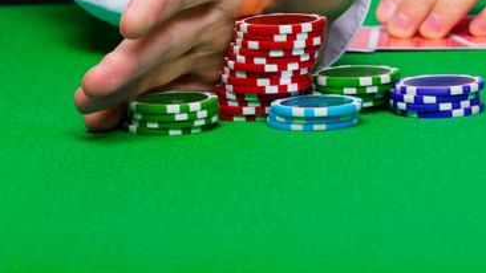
Prompt: Any idea how wide the casino chip pile at column 268, row 62 is?
A: 4.0 cm B: 2.6 cm C: 6.2 cm
Response: A

Prompt: How long is the casino chip pile at column 268, row 62 please?
A: 6.0 cm B: 10.5 cm
Response: A

